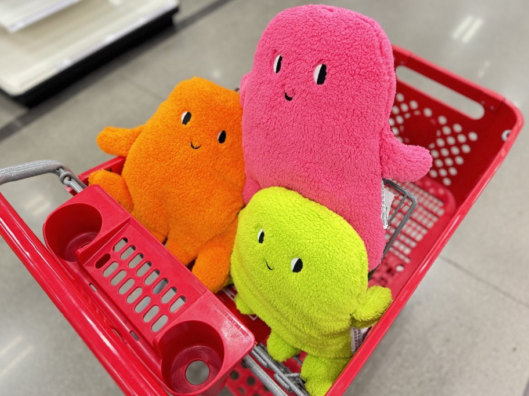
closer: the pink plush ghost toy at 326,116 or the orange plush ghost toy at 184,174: the pink plush ghost toy
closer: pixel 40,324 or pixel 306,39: pixel 306,39
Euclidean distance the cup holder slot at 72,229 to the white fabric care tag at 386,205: 18 inches
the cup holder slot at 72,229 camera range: 31 inches
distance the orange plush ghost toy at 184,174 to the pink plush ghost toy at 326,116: 11 inches
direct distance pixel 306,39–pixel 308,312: 14 inches
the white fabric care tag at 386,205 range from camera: 32 inches
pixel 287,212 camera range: 29 inches
